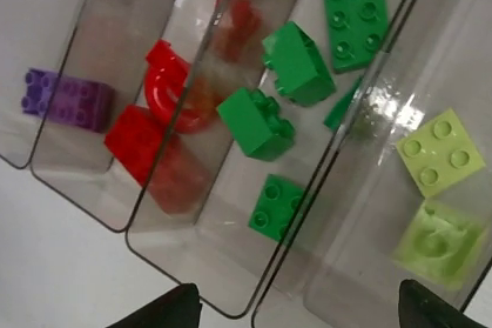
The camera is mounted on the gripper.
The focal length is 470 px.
If a robot correctly reported which side of the purple brick seen at (x=81, y=104) the small green brick seen at (x=438, y=154) is on, what did it report, right or left?
right

In the camera image, is it false that the small green brick seen at (x=438, y=154) isn't on the purple brick seen at (x=81, y=104)'s left?
no

